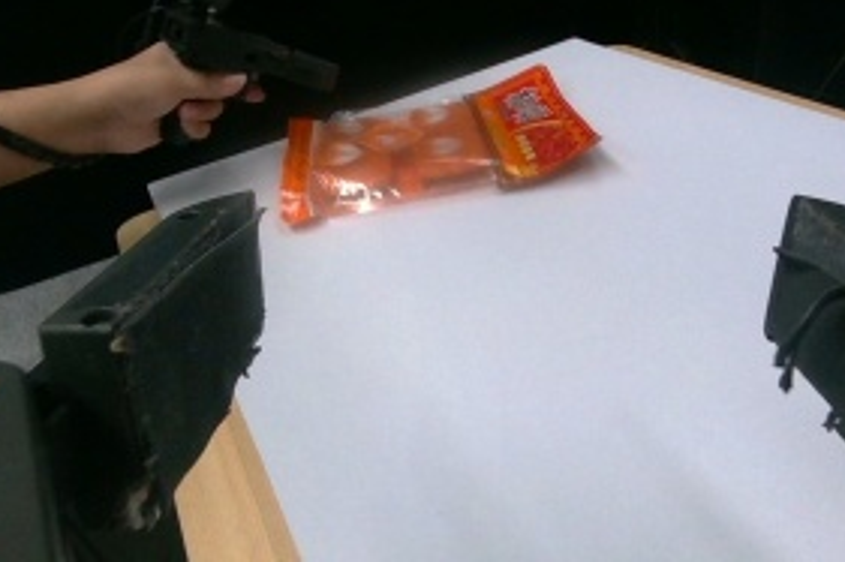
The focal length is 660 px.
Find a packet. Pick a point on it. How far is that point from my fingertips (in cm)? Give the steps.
Where the fingertips would meet: at (501, 238), depth ≈ 11.2 cm
Packet: at (497, 136), depth ≈ 55.1 cm
Forward = object depth − fingertip depth = 55.1 − 11.2 = 43.9 cm
Right of the fingertips ≈ 3.2 cm
Down from the fingertips ≈ -6.0 cm
Straight-line distance = √(forward² + right² + down²) = √(43.9² + 3.2² + (-6.0)²) = 44.4 cm
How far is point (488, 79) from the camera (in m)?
0.703
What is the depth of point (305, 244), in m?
0.479
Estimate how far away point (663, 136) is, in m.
0.541
